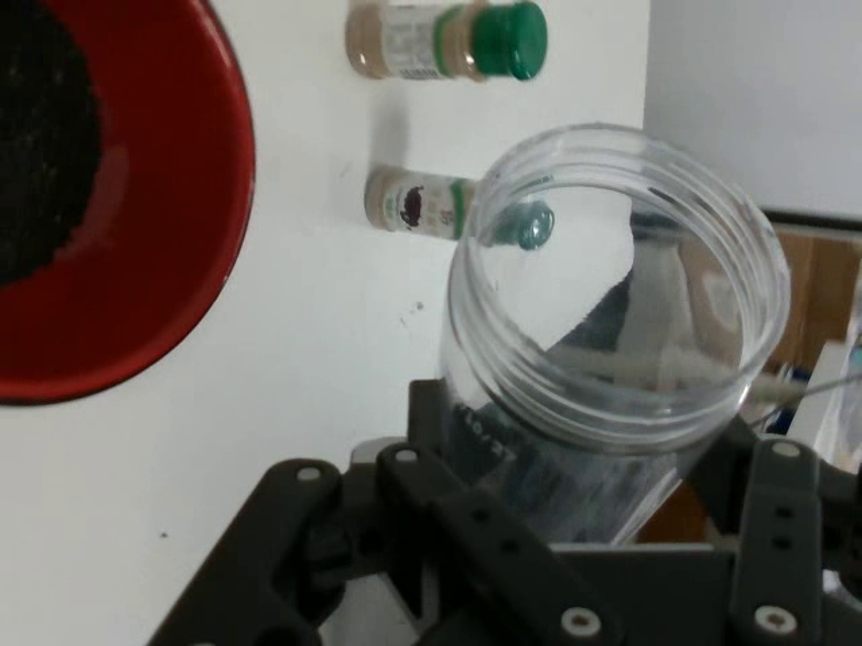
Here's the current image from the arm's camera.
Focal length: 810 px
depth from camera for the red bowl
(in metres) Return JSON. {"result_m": 0.312}
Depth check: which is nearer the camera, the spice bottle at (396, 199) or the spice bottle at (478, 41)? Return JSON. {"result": "spice bottle at (478, 41)"}
